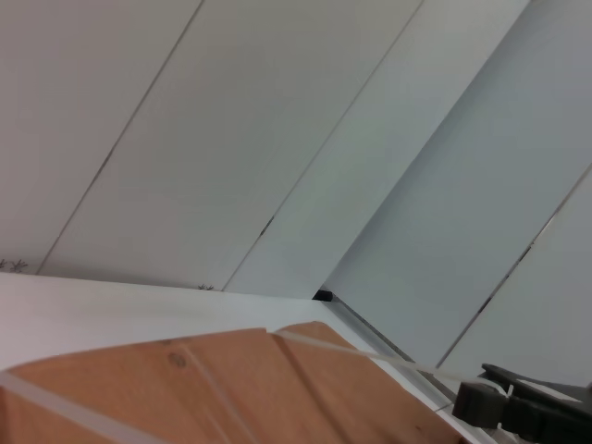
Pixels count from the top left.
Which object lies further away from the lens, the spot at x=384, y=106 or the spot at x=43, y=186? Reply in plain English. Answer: As for the spot at x=384, y=106 and the spot at x=43, y=186, the farther away is the spot at x=384, y=106.
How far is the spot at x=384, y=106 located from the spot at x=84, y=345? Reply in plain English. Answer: A straight line from the spot at x=384, y=106 to the spot at x=84, y=345 would be 23.8 in long.
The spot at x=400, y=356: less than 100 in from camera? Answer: Yes
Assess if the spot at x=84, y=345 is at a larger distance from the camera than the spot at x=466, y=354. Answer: No
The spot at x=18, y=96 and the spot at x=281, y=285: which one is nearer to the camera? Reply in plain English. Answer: Comparing how far the spot at x=18, y=96 and the spot at x=281, y=285 are from the camera, the nearer is the spot at x=18, y=96.
